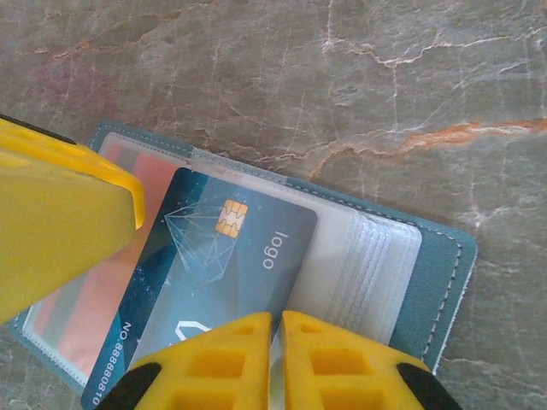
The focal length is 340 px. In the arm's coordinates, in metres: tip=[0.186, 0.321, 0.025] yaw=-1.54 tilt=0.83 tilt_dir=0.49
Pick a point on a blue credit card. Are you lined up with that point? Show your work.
Blue credit card: at (222, 255)
Where the gripper would land if lowered vertically: (294, 324)
Error right in the image ≈ -0.016 m
Error up in the image ≈ 0.021 m
Image right, in the arm's axes = (cos(yaw), sin(yaw)) = (cos(-1.54), sin(-1.54)) = (0.031, -1.000)
Image up, in the arm's axes = (-sin(yaw), cos(yaw)) = (1.000, 0.031)
Move = error right · image right + error up · image up = -0.016 · (0.031, -1.000) + 0.021 · (1.000, 0.031) = (0.021, 0.017) m
Goal = tip + move = (0.186, 0.321) + (0.021, 0.017) = (0.207, 0.338) m
Length of the move = √(0.021² + 0.017²) = 0.027 m
Lined up (within 0.02 m)? 0.027 ≥ 0.02, so no
